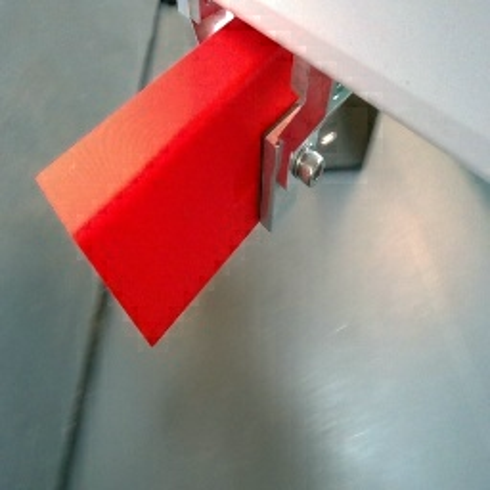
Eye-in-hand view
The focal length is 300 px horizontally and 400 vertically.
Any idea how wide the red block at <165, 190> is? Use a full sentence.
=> The physical width of the red block at <165, 190> comes out to 8.7 cm.
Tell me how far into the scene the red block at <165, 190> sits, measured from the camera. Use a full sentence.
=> The camera sees the red block at <165, 190> at a depth of 9.2 cm.
